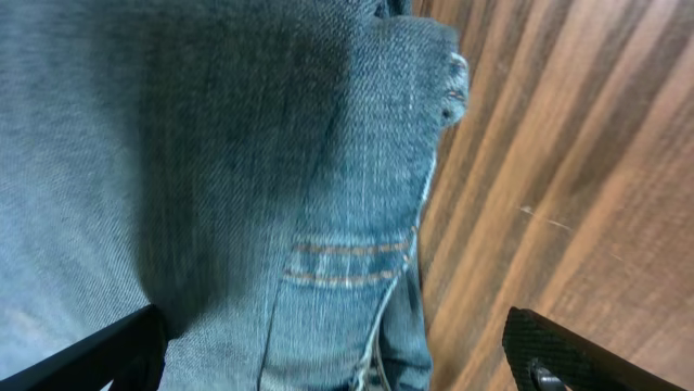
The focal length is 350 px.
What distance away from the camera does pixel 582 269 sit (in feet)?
0.402

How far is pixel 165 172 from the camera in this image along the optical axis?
7.2 cm

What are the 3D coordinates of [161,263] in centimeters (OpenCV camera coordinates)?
(-4.3, 1.6, 8.3)

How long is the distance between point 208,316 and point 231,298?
1.1cm

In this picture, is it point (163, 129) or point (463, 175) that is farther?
point (463, 175)

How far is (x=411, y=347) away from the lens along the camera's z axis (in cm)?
13.9

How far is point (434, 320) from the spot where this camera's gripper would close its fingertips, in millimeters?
63

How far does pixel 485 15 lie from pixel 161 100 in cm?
8.2

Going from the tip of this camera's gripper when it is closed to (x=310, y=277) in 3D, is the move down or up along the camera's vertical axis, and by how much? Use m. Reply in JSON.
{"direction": "up", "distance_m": 0.017}

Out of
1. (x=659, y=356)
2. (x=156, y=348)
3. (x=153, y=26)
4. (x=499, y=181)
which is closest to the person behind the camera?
(x=153, y=26)

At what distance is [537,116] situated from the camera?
10.2 cm

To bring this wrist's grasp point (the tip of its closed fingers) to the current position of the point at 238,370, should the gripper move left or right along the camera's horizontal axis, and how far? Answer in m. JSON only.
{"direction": "left", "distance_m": 0.030}

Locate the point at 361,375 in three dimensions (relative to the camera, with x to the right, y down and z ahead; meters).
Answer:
(0.005, 0.050, 0.098)

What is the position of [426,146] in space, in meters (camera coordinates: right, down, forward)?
(0.016, -0.009, 0.066)

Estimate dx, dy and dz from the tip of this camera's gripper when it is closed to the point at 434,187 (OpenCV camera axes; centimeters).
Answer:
(3.0, -3.7, 2.1)

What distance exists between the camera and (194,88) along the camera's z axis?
65mm

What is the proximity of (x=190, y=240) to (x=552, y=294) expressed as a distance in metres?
0.125

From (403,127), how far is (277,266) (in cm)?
3.9

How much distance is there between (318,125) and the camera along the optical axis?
0.211 ft

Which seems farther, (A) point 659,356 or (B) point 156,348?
(A) point 659,356

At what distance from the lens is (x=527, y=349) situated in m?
0.085

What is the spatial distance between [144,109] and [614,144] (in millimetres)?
123

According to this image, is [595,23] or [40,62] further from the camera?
[595,23]

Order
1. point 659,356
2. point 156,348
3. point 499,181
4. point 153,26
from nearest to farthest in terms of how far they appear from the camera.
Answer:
point 153,26
point 156,348
point 499,181
point 659,356

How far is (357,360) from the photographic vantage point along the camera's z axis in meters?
0.092

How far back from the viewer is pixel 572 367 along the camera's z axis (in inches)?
2.74
